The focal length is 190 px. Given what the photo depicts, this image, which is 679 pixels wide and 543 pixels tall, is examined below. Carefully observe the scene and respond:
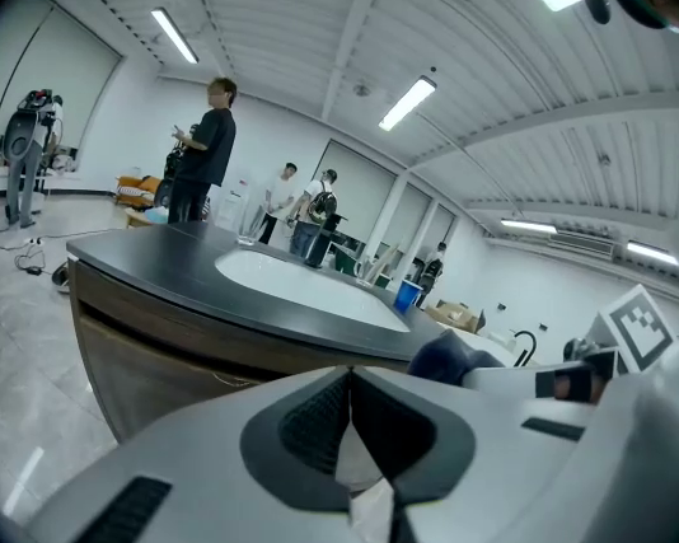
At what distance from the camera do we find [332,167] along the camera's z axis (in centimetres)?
353.6

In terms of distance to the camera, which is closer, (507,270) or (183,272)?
(183,272)

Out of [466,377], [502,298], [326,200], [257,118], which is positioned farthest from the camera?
[502,298]

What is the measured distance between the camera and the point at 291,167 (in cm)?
310.5

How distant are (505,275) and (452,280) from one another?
1.38 metres

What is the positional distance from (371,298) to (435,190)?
14.649 feet

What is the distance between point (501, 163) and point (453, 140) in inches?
35.40

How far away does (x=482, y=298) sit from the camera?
429.0 cm

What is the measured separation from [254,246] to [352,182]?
3612 millimetres

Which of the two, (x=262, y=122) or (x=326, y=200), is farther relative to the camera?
(x=262, y=122)

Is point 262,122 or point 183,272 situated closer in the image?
point 183,272

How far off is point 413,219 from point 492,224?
7.367ft

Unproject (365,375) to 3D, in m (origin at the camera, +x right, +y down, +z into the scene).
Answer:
(0.014, 0.056, 0.094)

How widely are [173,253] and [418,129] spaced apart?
346.5 cm

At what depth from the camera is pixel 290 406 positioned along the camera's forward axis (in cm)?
6.2

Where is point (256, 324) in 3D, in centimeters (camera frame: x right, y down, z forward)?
(-9.4, 6.0, 20.3)

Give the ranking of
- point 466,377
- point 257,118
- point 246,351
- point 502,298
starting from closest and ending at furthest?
1. point 466,377
2. point 246,351
3. point 257,118
4. point 502,298

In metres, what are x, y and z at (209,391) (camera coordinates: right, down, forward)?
(-0.181, 0.164, 0.211)

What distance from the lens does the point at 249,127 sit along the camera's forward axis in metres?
2.86

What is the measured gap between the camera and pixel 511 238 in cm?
378.9

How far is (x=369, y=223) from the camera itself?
399.6cm

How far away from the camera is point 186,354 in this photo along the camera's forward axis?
0.644ft

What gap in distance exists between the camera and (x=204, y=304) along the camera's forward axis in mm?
183
